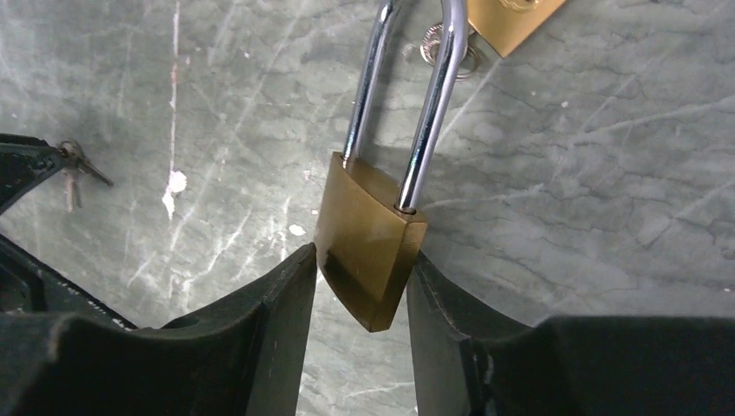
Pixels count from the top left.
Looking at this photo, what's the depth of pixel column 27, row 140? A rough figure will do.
22 centimetres.
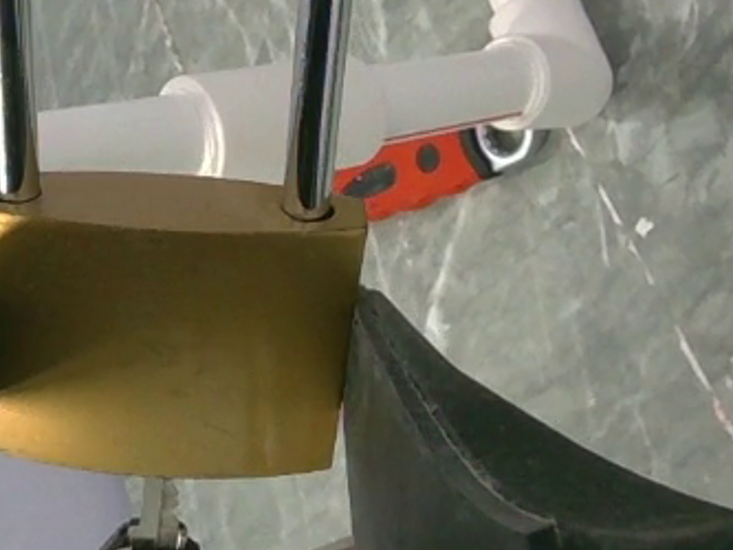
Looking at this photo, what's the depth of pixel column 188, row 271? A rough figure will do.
13 centimetres.
